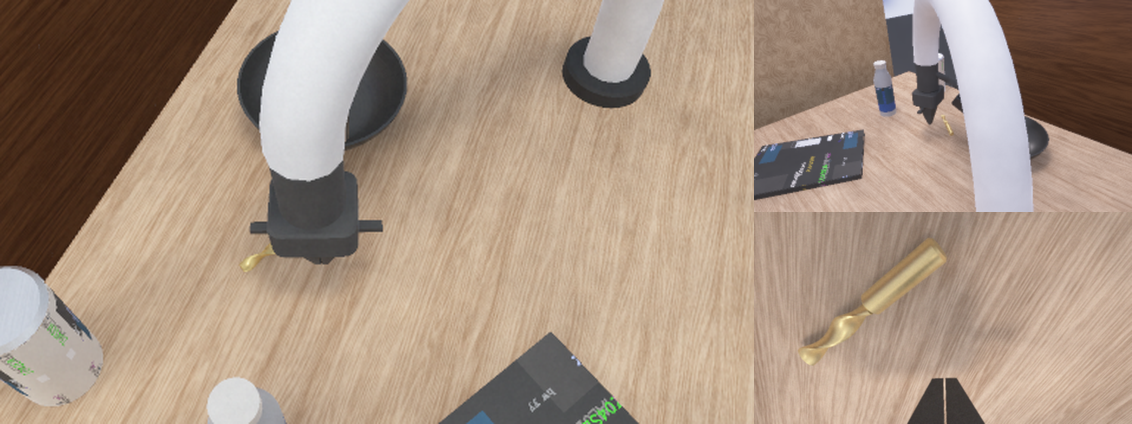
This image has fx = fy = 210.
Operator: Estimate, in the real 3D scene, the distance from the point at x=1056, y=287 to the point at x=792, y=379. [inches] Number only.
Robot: 6.2
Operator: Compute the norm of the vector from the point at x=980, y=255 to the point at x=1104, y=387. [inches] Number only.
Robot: 5.1
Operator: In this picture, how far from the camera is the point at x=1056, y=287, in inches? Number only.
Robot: 4.0
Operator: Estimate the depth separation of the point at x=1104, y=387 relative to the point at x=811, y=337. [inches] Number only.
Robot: 1.3
